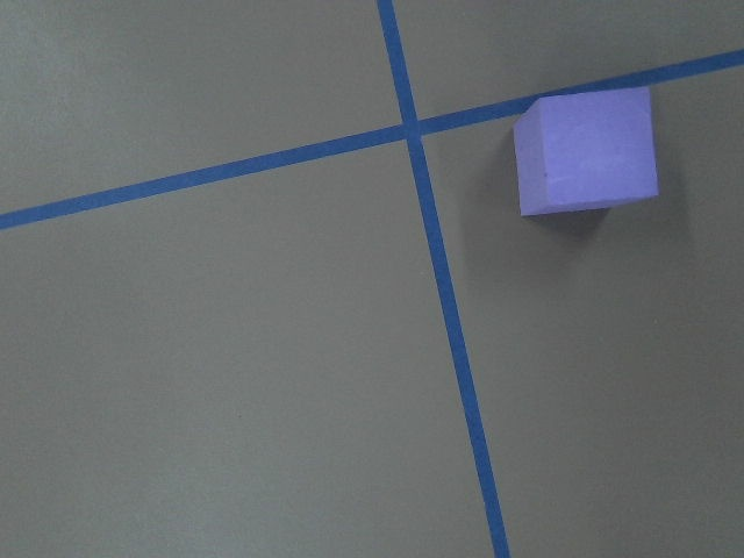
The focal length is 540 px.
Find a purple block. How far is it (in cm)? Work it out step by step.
Location: (587, 151)
Endpoints: (516, 157), (655, 144)
Apparent size = √((655 - 516)² + (157 - 144)²) = 140 px
Actual size ≈ 8.1 cm
Depth = focal length × actual size / apparent size = 540 × 8.1 / 140 = 31.2 cm
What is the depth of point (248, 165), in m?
0.363
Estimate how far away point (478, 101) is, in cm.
35.7
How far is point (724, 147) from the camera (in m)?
0.354
